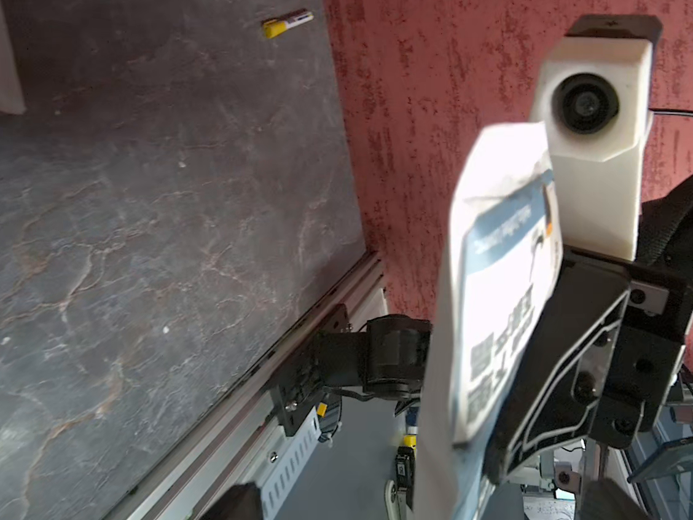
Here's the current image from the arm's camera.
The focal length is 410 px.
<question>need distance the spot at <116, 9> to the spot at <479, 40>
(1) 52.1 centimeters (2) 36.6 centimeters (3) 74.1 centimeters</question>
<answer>(1) 52.1 centimeters</answer>
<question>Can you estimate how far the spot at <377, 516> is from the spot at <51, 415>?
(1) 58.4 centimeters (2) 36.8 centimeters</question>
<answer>(1) 58.4 centimeters</answer>
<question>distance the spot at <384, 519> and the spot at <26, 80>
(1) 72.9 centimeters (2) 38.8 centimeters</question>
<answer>(1) 72.9 centimeters</answer>
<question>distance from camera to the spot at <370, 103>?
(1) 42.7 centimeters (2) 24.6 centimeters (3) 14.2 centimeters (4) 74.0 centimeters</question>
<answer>(4) 74.0 centimeters</answer>
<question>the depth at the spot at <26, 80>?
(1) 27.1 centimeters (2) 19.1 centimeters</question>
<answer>(1) 27.1 centimeters</answer>
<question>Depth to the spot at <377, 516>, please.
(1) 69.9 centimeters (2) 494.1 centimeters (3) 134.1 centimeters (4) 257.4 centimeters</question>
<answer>(1) 69.9 centimeters</answer>
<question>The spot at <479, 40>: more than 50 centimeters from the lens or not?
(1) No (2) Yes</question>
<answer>(2) Yes</answer>
